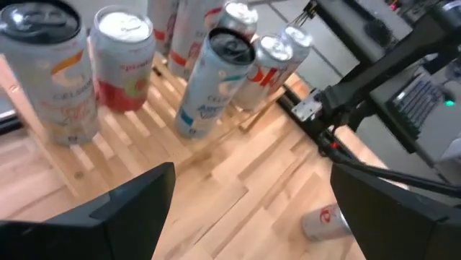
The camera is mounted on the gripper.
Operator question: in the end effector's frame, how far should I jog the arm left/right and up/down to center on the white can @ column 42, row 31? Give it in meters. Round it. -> The in-plane displacement from the gripper axis to the white can @ column 42, row 31 amounts to 0.14m to the left and 0.07m up.
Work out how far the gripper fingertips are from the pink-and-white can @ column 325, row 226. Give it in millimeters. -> From the fingertips, the distance to the pink-and-white can @ column 325, row 226 comes to 433mm.
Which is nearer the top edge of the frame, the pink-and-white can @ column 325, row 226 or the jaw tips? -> The jaw tips are closer to the top edge than the pink-and-white can @ column 325, row 226.
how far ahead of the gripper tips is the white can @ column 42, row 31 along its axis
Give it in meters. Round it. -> The approach-axis offset between the TCP and the white can @ column 42, row 31 is 0.08m.
